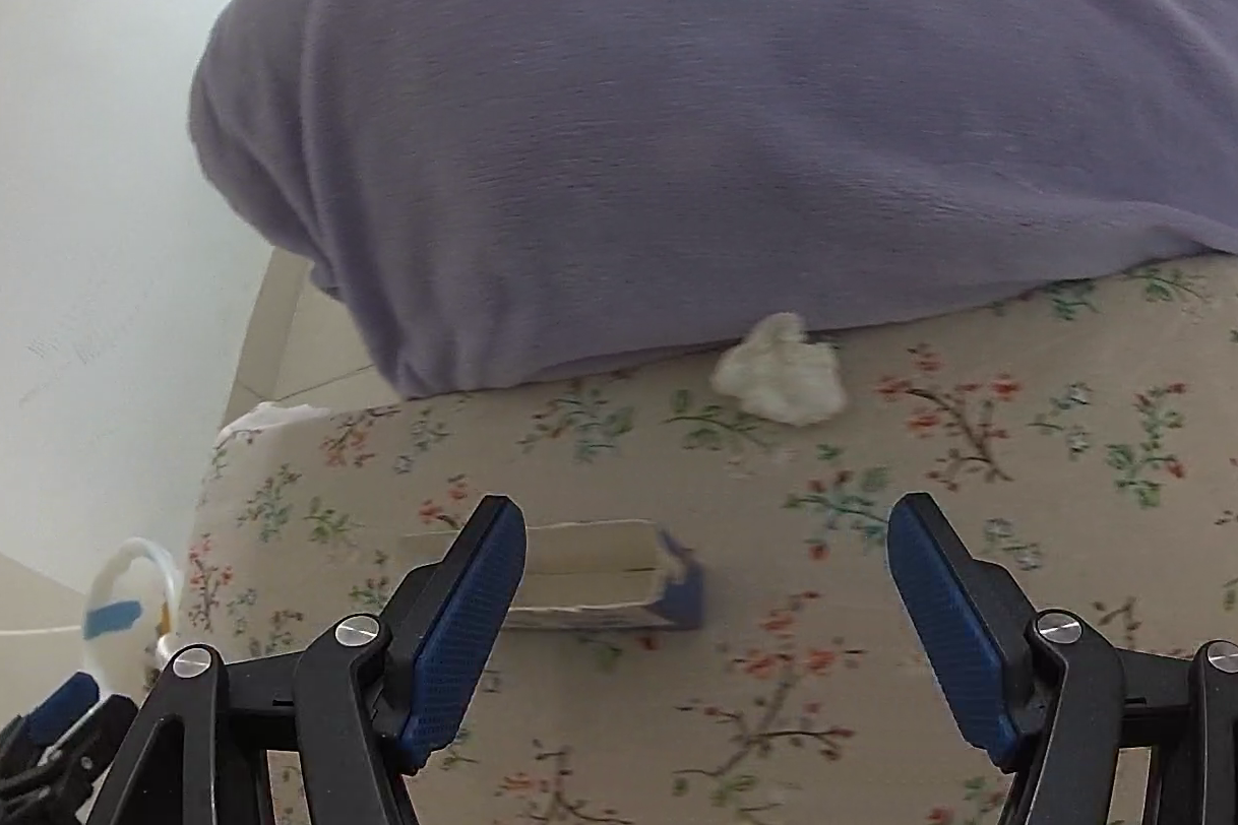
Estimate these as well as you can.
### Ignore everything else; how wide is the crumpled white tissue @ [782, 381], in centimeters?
That'd be about 4.3 centimeters.

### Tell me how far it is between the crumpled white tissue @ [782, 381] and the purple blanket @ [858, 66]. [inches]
Around 4.4 inches.

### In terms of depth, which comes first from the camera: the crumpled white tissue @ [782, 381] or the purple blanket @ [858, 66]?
The closer one is the purple blanket.

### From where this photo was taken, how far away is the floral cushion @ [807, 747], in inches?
6.7 inches or so.

